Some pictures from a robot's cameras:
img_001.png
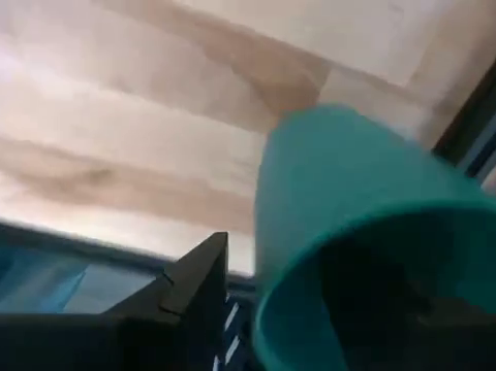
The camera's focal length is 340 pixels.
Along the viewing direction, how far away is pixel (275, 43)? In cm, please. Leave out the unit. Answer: 14
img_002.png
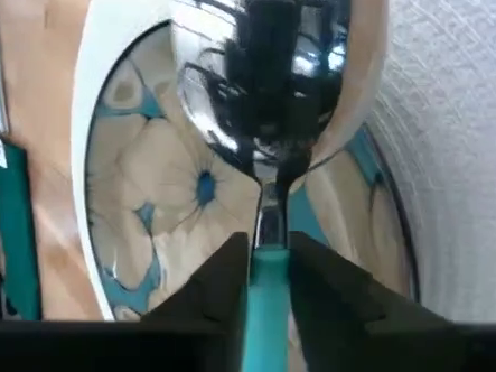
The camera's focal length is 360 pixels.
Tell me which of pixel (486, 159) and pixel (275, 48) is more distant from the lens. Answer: pixel (486, 159)
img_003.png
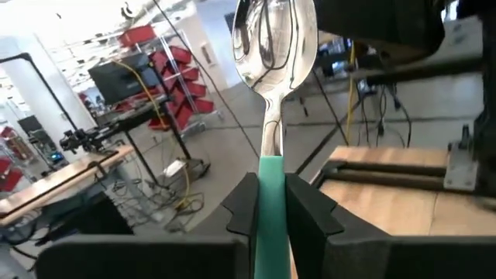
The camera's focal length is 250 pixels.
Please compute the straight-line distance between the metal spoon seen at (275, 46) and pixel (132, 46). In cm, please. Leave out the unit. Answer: 464
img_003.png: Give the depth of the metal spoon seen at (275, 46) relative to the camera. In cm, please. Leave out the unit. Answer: 13
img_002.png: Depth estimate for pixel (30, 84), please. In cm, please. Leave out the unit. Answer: 35
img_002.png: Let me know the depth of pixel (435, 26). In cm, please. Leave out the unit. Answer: 12
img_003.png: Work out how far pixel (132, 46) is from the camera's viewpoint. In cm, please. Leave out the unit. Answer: 407
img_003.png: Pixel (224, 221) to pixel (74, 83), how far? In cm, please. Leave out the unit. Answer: 501
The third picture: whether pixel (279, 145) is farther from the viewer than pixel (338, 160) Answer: no
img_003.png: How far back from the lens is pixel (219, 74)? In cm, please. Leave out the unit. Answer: 538
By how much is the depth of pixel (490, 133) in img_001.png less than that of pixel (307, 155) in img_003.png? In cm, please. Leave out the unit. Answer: 260
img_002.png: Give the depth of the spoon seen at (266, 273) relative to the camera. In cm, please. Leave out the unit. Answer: 9
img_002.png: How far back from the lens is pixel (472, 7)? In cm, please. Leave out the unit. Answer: 11
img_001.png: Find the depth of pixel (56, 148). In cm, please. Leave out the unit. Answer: 16
